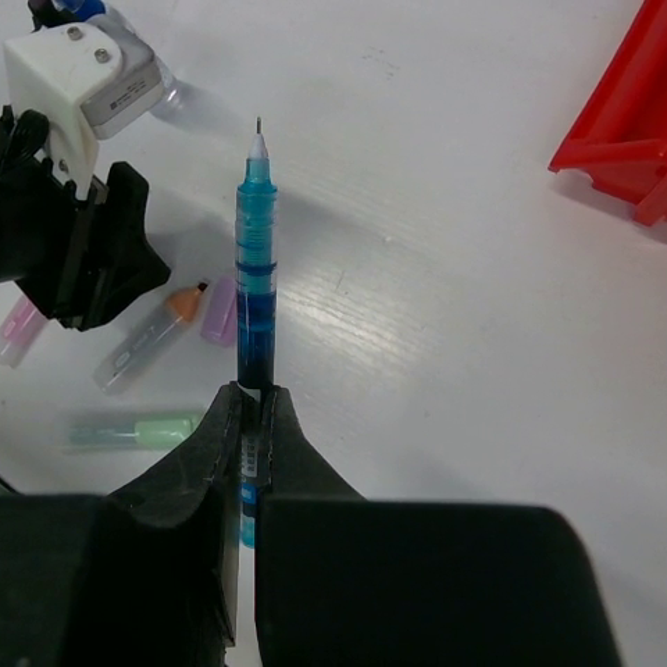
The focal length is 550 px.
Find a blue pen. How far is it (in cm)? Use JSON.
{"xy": [257, 195], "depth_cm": 11.8}
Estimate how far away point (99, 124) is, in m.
0.228
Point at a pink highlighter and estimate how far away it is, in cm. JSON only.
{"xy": [10, 343], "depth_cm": 40.5}
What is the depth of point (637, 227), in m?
0.299
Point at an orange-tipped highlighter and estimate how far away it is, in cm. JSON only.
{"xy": [161, 327], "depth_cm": 37.1}
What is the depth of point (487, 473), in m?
0.304
